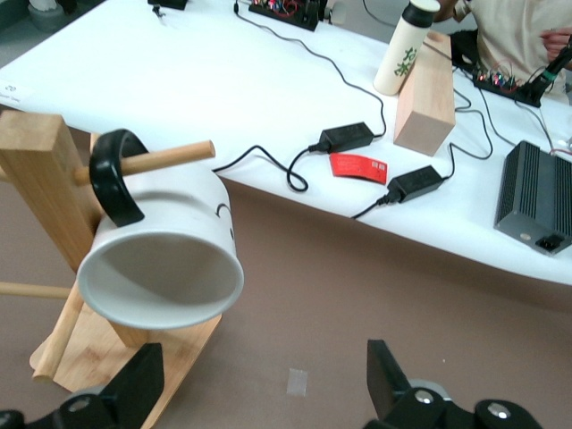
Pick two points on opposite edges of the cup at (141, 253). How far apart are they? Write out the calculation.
Actual size ≈ 8.6 cm
Opposite edges: (81, 265), (233, 236)
Size in pixels = √((233 − 81)² + (265 − 236)²) = 155 px
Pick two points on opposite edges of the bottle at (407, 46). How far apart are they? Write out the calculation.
Actual size ≈ 6.4 cm
Opposite edges: (392, 39), (418, 51)
Size in pixels = √((418 − 392)² + (51 − 39)²) = 29 px
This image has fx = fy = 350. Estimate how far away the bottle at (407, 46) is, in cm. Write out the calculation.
Distance = focal length × actual size / size in pixels = 350 × 6.4 / 29 = 77.2 cm
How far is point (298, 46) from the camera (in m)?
0.91
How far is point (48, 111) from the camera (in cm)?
62.2
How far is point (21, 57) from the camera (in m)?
0.68
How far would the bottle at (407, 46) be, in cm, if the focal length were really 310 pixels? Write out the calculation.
Distance = focal length × actual size / size in pixels = 310 × 6.4 / 29 = 68.4 cm
